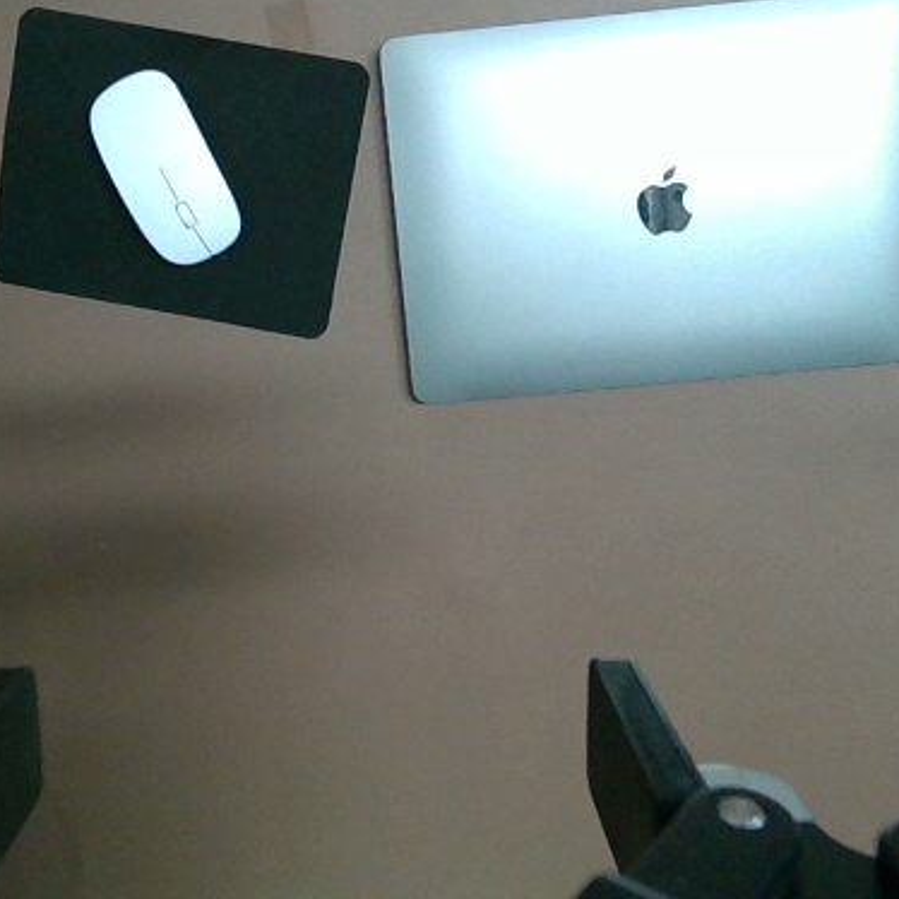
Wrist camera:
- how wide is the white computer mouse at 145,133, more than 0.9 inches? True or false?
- True
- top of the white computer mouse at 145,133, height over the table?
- 0.9 inches
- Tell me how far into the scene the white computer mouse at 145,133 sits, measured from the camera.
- 20.5 inches
